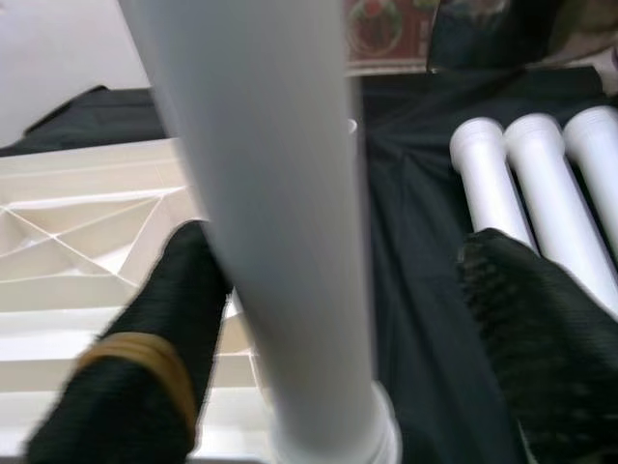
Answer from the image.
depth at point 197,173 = 68mm.
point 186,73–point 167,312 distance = 38mm.
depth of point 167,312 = 63mm.
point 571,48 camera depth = 541mm.
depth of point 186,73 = 58mm.
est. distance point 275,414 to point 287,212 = 61mm.
